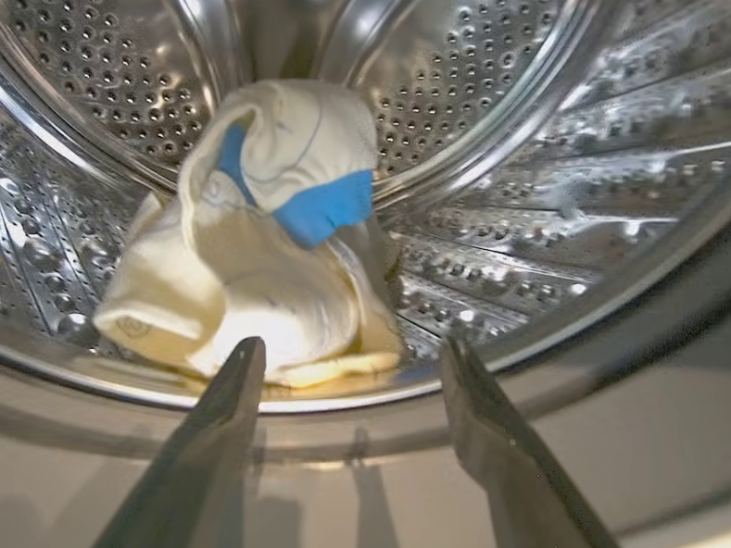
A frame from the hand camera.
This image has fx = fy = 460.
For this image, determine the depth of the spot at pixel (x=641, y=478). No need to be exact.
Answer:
13 centimetres
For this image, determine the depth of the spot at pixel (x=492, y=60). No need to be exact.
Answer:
40 centimetres
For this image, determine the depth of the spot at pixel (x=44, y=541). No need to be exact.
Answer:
14 centimetres
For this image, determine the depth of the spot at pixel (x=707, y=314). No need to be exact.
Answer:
13 centimetres
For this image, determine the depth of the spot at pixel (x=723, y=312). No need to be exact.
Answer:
13 centimetres
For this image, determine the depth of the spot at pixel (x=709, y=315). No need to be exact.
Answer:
13 centimetres
